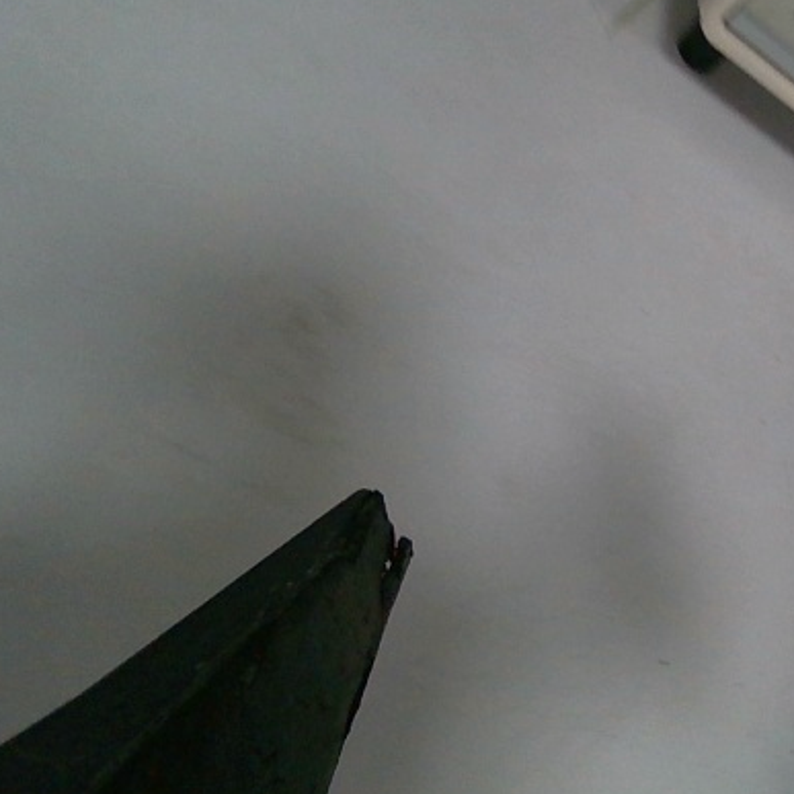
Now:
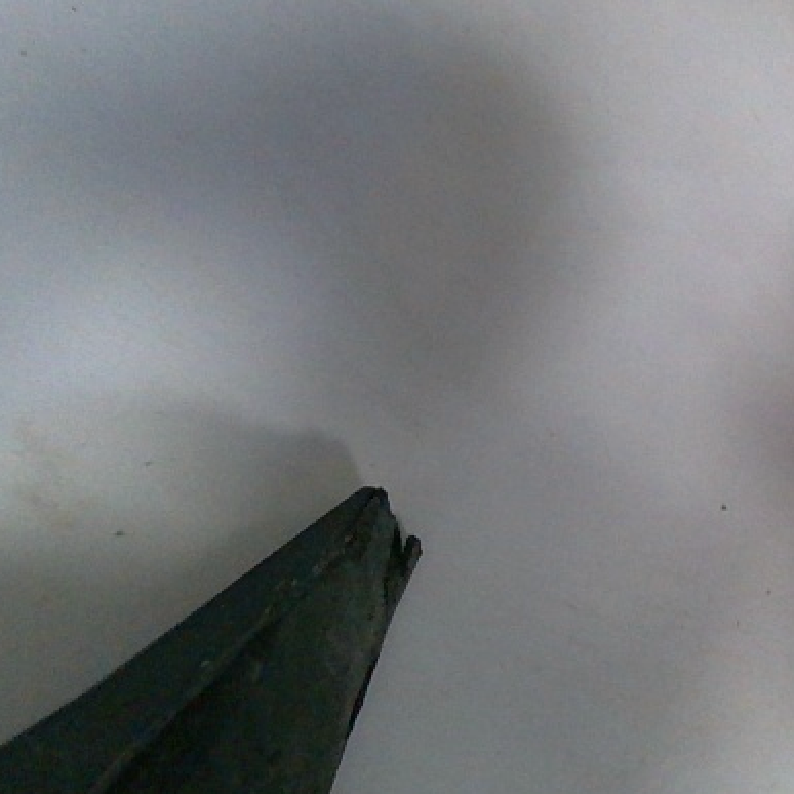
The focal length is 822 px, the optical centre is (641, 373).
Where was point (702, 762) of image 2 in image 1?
[659, 456]
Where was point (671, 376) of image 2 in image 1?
[589, 256]
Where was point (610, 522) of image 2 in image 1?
[574, 333]
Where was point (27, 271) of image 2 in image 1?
[272, 236]
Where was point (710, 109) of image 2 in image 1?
[575, 108]
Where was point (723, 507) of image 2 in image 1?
[637, 324]
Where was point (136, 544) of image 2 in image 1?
[351, 351]
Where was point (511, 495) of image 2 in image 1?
[518, 322]
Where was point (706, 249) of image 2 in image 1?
[592, 186]
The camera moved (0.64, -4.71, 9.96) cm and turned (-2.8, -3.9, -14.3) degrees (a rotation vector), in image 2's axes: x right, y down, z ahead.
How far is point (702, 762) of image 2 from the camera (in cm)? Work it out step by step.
Match in image 1: (659, 456)
Lens distortion: small
With the camera's turn undone = (659, 456) rotated by (2.8, 3.9, 14.3) degrees = (698, 425)
Parallax in y = 425 - 762 = -337 px
Pixels from centre = 425 - 373 = 52 px
Depth = (focal length × move down - pixels from centre × move ahead) / parallax = (822 × (-4.71) - 52 × 9.96) / (-337) = (-3871.62 - 517.92) / (-337) = -4389.54 / (-337) = 13.0 cm
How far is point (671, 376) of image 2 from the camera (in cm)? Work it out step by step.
Match in image 1: (589, 256)
Lens distortion: small
With the camera's turn undone = (589, 256) rotated by (2.8, 3.9, 14.3) degrees = (680, 213)
Parallax in y = 213 - 376 = -163 px
Pixels from centre = 213 - 373 = -160 px
Depth = (focal length × move down - pixels from centre × move ahead) / parallax = (822 × (-4.71) - (-160) × 9.96) / (-163) = (-3871.62 - (-1593.6)) / (-163) = -2278.02 / (-163) = 14.0 cm
